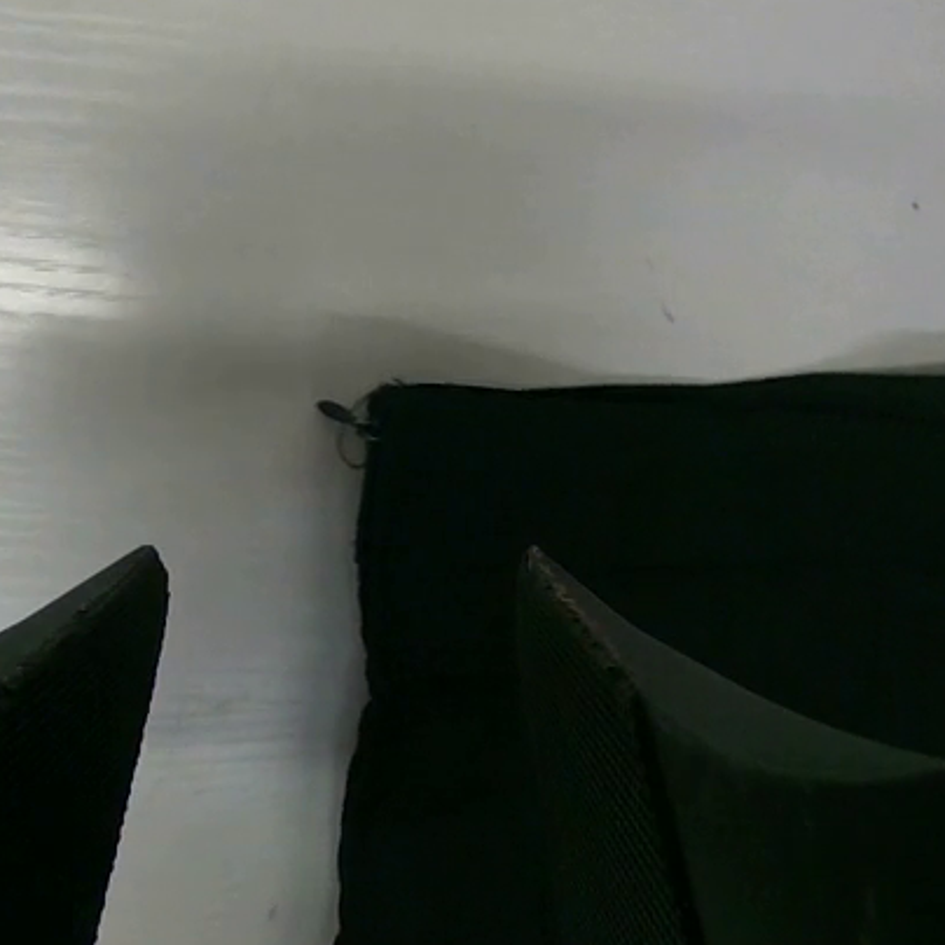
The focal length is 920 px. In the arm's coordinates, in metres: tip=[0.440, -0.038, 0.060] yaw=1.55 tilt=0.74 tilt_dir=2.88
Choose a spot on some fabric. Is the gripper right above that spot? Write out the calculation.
Fabric: at (883, 550)
Spot straight below the gripper: (299, 505)
Error right in the image ≈ 0.138 m
Error up in the image ≈ -0.015 m
Image right, in the arm's axes = (cos(yaw), sin(yaw)) = (cos(1.55), sin(1.55)) = (0.021, 1.000)
Image up, in the arm's axes = (-sin(yaw), cos(yaw)) = (-1.000, 0.021)
Move = error right × image right + error up × image up = 0.138 × (0.021, 1.000) + (-0.015) × (-1.000, 0.021) = (0.018, 0.138) m
Goal = tip + move = (0.440, -0.038) + (0.018, 0.138) = (0.458, 0.100) m
Length of the move = √(0.018² + 0.138²) = 0.139 m
Lined up (within 0.02 m)? 0.139 ≥ 0.02, so no
